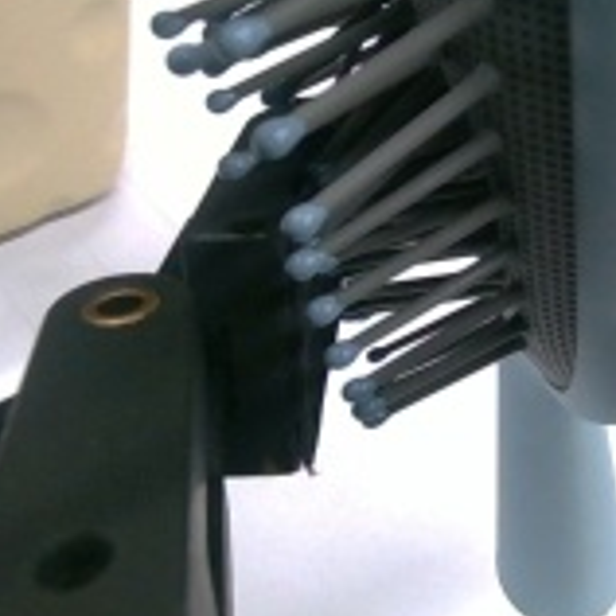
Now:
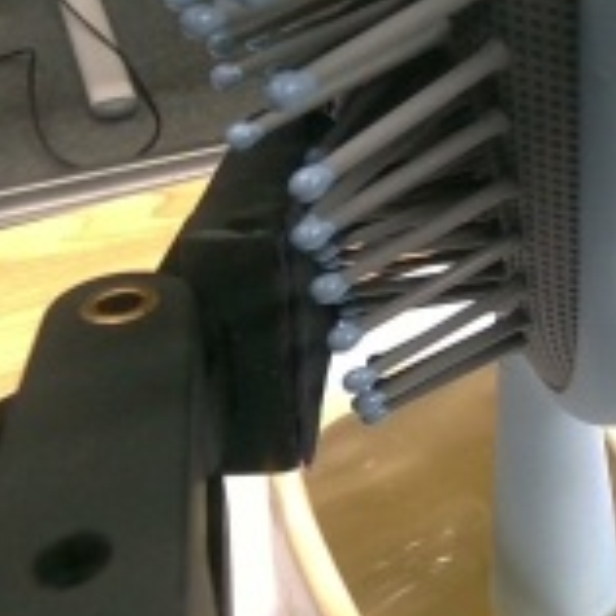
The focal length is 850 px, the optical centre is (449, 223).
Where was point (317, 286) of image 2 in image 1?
on the gripper
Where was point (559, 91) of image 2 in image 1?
on the gripper
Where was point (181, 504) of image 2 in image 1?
on the gripper
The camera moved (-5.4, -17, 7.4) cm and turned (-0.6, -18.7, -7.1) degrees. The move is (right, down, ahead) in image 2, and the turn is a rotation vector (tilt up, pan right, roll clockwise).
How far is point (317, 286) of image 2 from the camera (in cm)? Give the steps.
Match in image 1: it moves with the camera, so can't triangulate
Depth ≈ 8.7 cm
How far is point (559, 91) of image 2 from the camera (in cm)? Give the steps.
Match in image 1: it moves with the camera, so can't triangulate
Depth ≈ 7.3 cm
